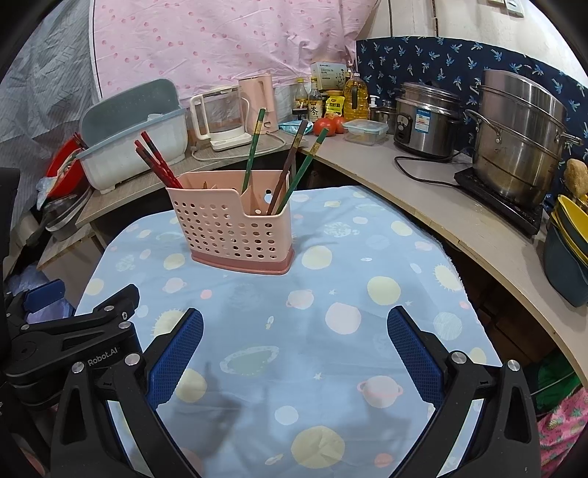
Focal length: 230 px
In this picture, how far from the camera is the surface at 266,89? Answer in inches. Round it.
26 in.
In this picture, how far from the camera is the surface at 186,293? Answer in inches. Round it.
13 in.
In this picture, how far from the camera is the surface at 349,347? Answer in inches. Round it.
10 in.
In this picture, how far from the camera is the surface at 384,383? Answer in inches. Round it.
8 in.
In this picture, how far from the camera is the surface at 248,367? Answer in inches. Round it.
9 in.
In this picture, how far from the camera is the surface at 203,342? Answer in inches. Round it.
10 in.
